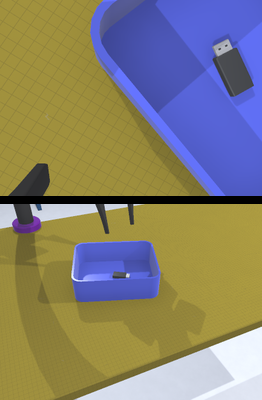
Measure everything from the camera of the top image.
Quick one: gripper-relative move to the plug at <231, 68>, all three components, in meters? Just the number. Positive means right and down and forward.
[0.051, -0.017, 0.104]
